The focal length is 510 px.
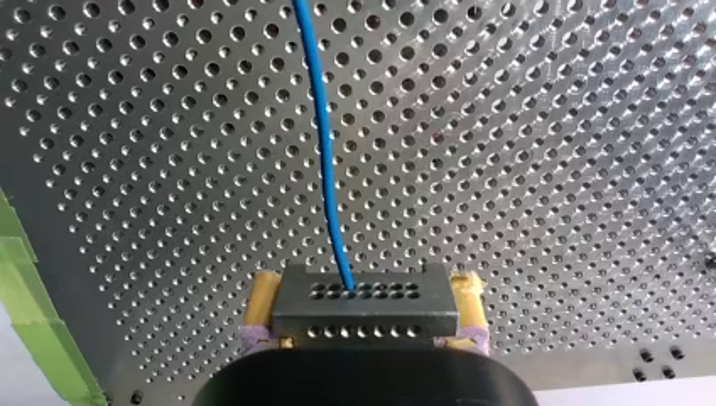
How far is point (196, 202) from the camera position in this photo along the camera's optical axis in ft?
1.207

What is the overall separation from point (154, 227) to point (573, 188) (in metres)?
0.307

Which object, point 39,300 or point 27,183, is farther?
point 39,300

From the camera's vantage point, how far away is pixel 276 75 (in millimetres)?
316

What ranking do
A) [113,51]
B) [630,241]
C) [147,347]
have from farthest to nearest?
[147,347], [630,241], [113,51]

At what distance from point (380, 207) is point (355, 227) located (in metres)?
0.026

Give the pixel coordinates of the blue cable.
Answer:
[326, 153]

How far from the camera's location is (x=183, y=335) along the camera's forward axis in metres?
0.446

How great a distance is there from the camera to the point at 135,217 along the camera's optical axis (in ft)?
1.223

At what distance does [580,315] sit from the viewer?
17.42 inches

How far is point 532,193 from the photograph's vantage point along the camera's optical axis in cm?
37.3

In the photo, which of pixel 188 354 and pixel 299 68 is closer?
pixel 299 68

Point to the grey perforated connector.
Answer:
[363, 305]

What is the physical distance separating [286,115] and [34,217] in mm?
201

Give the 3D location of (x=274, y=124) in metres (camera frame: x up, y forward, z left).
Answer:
(0.061, 0.335, 0.056)

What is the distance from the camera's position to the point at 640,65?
0.317 meters

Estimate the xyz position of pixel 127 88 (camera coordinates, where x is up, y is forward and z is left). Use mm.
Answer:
(80, 317, 145)

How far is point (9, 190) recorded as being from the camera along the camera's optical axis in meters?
0.354

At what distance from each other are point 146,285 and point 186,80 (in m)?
0.180
